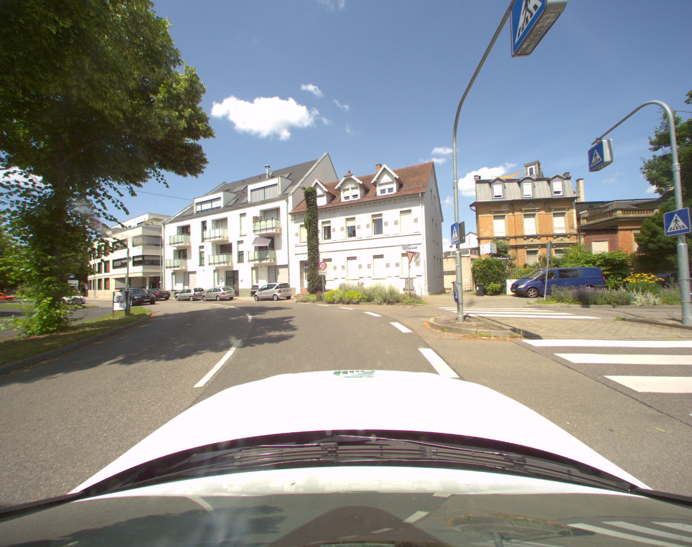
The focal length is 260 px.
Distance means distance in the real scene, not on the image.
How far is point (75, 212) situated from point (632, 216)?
36.3m

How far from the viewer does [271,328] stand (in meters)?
8.03

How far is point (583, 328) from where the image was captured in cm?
657

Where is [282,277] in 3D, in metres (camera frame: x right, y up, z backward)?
(-7.26, -0.54, -27.36)

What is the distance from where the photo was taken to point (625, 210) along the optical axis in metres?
22.4

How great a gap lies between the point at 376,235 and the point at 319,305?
1057 cm

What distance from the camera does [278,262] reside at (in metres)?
27.3

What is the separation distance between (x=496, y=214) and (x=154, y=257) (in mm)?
46555

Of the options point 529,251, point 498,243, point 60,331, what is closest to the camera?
point 60,331

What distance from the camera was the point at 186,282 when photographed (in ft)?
112

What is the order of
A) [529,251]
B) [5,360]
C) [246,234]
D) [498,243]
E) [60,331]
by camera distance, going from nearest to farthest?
[5,360]
[60,331]
[498,243]
[529,251]
[246,234]

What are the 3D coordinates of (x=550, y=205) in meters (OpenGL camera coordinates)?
(17.60, 5.76, -22.88)

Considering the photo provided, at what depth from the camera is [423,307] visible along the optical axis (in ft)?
42.5

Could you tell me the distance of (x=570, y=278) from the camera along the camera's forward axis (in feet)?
54.0

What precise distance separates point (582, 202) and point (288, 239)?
102 ft

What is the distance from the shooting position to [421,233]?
70.1 ft

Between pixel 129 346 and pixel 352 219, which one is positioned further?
pixel 352 219

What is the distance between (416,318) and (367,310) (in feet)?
10.9

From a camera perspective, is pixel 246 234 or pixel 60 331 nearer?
pixel 60 331

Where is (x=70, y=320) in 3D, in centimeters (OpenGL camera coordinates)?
(-919, -156, -849)

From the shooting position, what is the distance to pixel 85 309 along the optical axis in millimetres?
8930

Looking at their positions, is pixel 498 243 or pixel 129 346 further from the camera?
pixel 498 243

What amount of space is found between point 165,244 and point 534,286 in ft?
139
